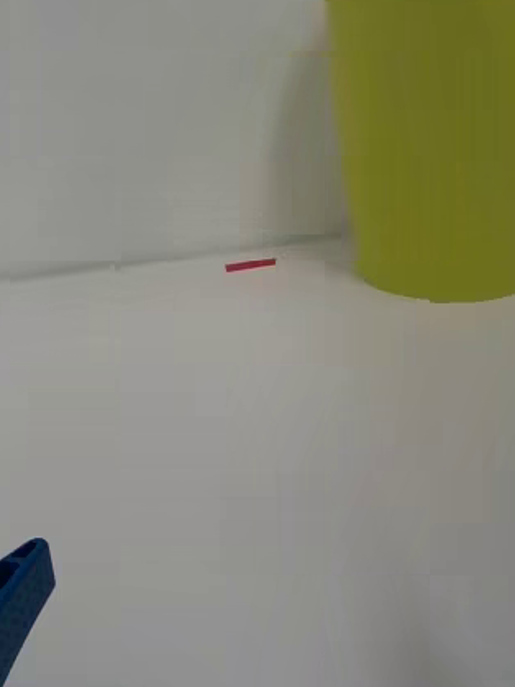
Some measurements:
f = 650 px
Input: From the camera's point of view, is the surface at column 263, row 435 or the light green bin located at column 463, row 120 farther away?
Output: light green bin located at column 463, row 120
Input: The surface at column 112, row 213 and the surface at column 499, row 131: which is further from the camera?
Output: surface at column 112, row 213
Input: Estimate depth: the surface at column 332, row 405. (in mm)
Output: 374
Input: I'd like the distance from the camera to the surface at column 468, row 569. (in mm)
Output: 256
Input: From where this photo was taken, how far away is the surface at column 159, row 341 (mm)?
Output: 473
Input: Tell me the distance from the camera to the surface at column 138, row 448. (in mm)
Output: 359
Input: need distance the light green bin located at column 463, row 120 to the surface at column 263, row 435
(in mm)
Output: 239
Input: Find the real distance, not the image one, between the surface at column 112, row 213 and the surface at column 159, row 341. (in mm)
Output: 184
